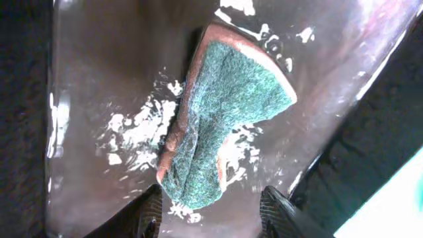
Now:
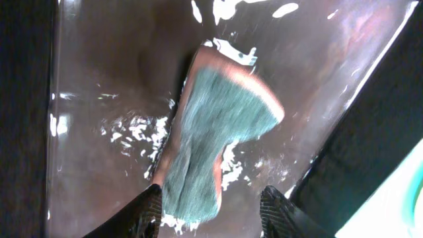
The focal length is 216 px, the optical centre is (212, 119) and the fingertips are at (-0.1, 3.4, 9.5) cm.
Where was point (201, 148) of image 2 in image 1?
[209, 128]
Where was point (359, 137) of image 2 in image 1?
[375, 123]
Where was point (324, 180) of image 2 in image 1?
[334, 166]
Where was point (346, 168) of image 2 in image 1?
[359, 155]
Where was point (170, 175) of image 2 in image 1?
[177, 158]
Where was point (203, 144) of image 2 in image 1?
[212, 124]
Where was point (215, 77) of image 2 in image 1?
[227, 52]
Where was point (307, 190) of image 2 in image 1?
[315, 176]
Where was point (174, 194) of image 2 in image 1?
[180, 177]
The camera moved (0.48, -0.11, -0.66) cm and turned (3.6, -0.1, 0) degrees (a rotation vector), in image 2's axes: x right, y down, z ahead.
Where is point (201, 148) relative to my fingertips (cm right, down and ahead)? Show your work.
Match in image 1: (209, 128)
Lens distortion: small
Corrected for the turn = (209, 128) rotated by (-3.6, 0.1, 0) degrees = (209, 142)
Parallax in x = 209 - 201 = 8 px, too small to triangulate
Depth by eye ≈ 12.8 cm
Right of the camera = (x - centre x) × depth / focal length = (201 - 212) × 12.8 / 216 = -0.7 cm
Down from the camera = (y - centre y) × depth / focal length = (148 - 119) × 12.8 / 216 = 1.7 cm
Offset = (right, down, depth) - fingertips = (-0.7, 1.7, 12.8) - (-0.1, 3.4, 9.5) = (-0.6, -1.7, 3.3) cm
Between the fingers? no
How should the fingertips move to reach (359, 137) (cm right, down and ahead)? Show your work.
Match in image 1: (375, 123)
Lens distortion: small
Corrected for the turn = (375, 123) rotated by (-3.6, 0.1, 0) degrees = (376, 137)
Parallax in x = 376 - 359 = 17 px
Pixels from centre = 376 - 212 = 164 px
Depth = (focal length × move right - pixels from centre × move ahead) / parallax = (216 × 0.48 - 164 × (-0.66)) / 17 = (103.68 - (-108.24)) / 17 = 211.92 / 17 = 12.5 cm
Right of the camera = (x - centre x) × depth / focal length = (359 - 212) × 12.5 / 216 = 8.5 cm
Down from the camera = (y - centre y) × depth / focal length = (137 - 119) × 12.5 / 216 = 1.0 cm
Offset = (right, down, depth) - fingertips = (8.5, 1.0, 12.5) - (-0.1, 3.4, 9.5) = (8.6, -2.4, 3.0) cm
Between the fingers? no
